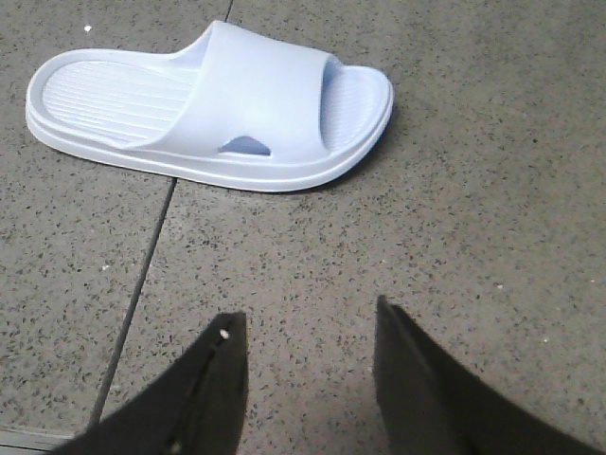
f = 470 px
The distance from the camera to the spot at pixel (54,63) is 31 cm.
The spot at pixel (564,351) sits 24 cm from the camera.
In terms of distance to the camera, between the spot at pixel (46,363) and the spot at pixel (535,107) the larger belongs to the spot at pixel (535,107).
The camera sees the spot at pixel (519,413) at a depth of 7 cm.
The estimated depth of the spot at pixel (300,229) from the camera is 28 cm.
